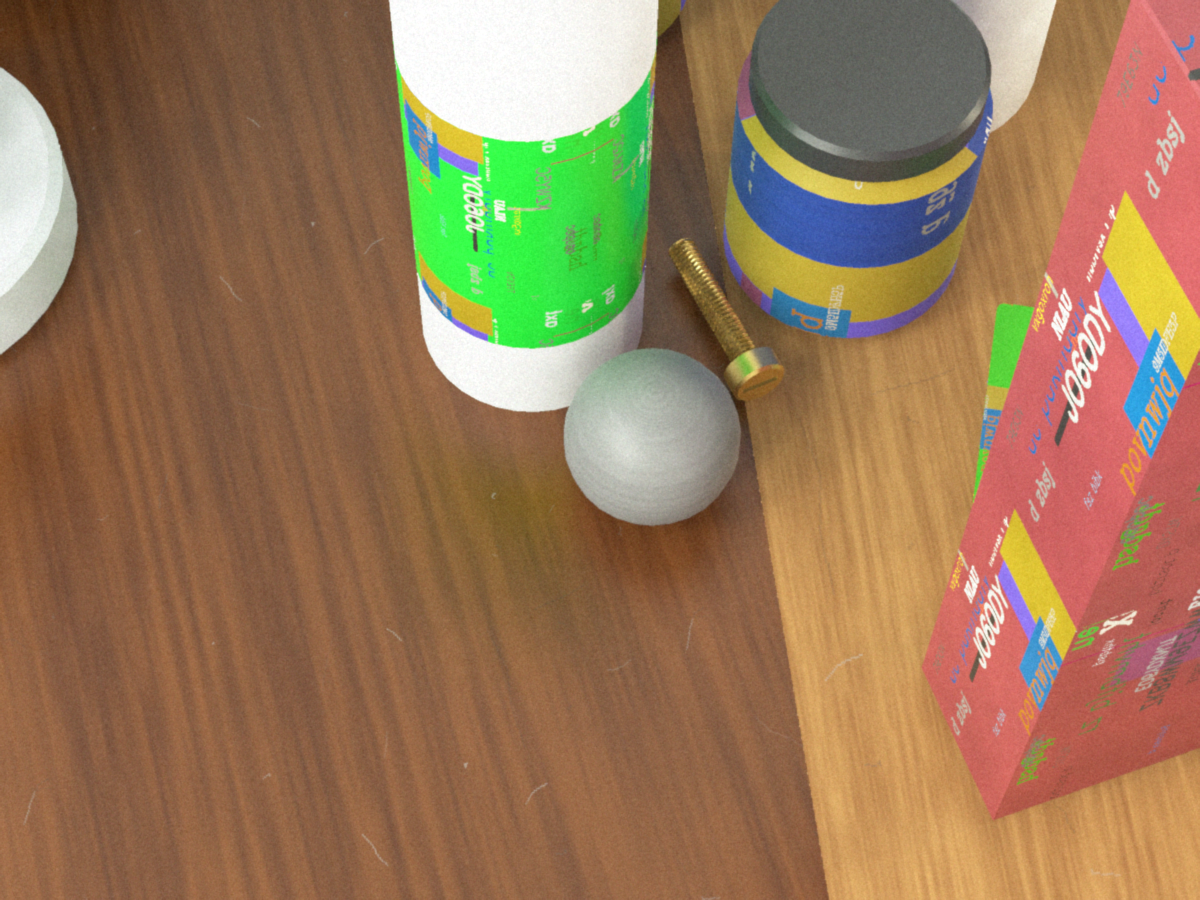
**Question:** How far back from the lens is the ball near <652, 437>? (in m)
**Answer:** 0.727 m

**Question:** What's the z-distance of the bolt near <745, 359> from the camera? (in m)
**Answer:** 0.781 m

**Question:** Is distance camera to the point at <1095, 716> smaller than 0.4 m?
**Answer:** no

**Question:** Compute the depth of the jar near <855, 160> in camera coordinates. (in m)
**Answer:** 0.719 m

